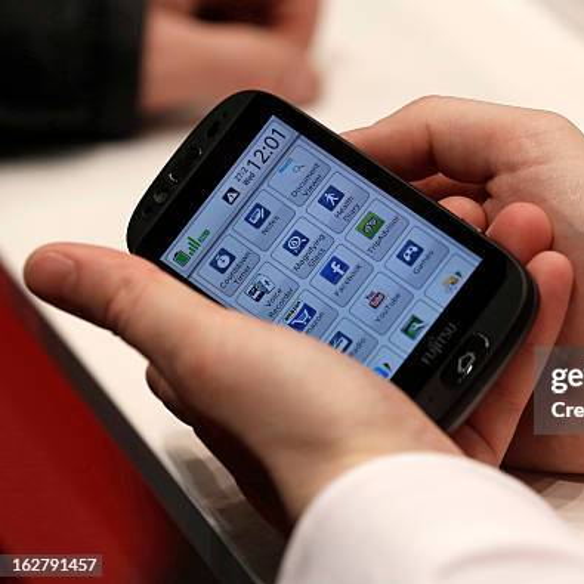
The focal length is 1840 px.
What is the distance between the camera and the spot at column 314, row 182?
54.7 cm.
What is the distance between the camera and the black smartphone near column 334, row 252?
54.1 cm.
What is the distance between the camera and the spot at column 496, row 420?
53.6 cm.
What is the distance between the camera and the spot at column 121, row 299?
49.1 cm.
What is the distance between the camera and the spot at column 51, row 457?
60.4 cm.
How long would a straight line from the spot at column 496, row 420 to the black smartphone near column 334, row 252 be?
6.9 cm.
